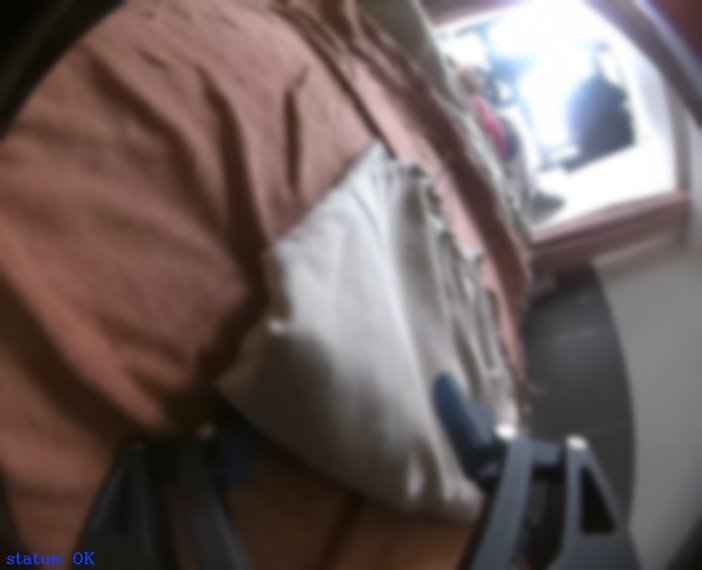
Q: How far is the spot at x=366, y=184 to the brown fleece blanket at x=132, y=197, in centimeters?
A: Roughly 14.6cm.
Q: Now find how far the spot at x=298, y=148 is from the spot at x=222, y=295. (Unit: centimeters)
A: It's about 11.5cm.
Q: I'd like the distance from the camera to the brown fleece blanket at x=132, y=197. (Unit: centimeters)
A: Approximately 7.0cm.
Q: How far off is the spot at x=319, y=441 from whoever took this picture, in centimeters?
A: 9.0cm or so.
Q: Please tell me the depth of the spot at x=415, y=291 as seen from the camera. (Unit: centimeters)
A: Looks like 19.7cm.
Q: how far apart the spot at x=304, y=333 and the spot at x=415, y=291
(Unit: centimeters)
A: I'd say 12.7cm.
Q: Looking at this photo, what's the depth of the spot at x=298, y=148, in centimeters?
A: About 15.4cm from the camera.
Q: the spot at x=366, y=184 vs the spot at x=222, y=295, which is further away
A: It's the spot at x=366, y=184.
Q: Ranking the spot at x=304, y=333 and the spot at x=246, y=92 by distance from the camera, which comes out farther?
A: The spot at x=246, y=92 is the more distant one.
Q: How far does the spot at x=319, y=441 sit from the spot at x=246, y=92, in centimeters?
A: Estimated: 20.8cm.
